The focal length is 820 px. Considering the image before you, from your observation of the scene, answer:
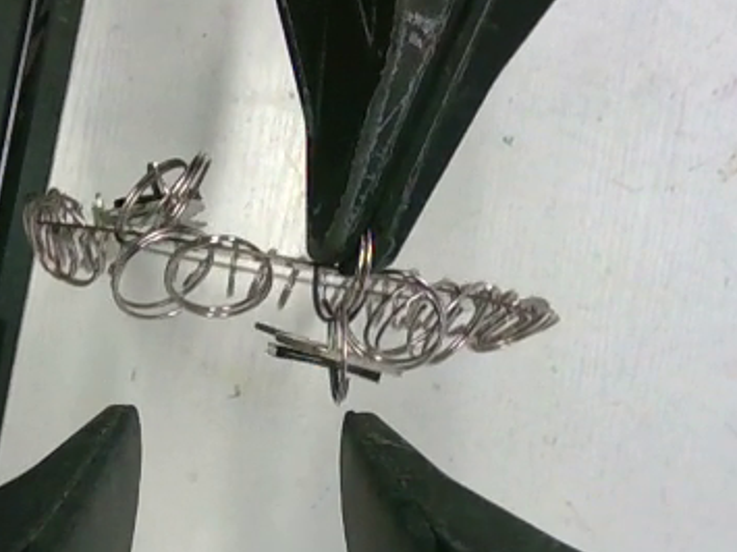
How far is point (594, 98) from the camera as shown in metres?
0.452

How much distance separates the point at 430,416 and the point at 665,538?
0.147 metres

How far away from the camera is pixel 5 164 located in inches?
14.67

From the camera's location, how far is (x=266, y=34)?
408 millimetres

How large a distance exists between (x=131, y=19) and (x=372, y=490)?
1.112ft

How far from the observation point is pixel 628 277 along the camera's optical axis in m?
0.452

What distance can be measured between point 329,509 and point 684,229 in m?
0.240

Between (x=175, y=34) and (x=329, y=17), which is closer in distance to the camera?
(x=329, y=17)

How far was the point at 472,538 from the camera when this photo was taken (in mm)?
88

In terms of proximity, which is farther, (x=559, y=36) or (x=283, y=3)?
(x=559, y=36)

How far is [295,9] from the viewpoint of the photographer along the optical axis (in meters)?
0.164

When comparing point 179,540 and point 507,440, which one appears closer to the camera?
point 179,540

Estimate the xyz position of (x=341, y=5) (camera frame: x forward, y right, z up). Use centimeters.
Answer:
(16.0, -0.6, 5.2)

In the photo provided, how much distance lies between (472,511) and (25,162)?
0.339 meters

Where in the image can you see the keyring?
(281, 281)

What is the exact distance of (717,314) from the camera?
0.464m

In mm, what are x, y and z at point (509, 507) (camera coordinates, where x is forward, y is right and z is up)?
(428, 72, -120)

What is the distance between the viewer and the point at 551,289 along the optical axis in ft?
1.442
